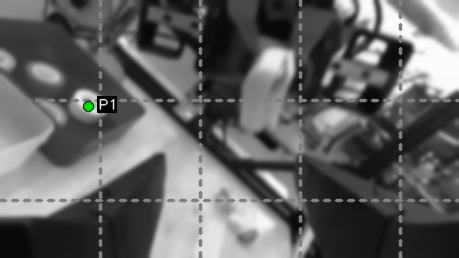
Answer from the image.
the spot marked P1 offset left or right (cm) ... left 21.5
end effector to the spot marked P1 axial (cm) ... 33.4
